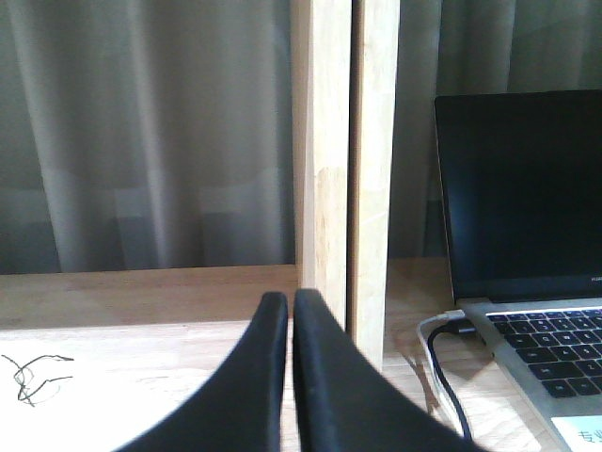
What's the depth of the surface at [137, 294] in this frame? 539 mm
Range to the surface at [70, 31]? 556 mm
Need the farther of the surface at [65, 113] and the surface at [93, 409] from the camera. the surface at [65, 113]
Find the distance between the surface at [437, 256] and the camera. 637 mm
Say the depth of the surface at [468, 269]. 473 mm
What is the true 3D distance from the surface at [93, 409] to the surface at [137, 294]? 181 mm
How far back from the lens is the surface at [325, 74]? 229 mm
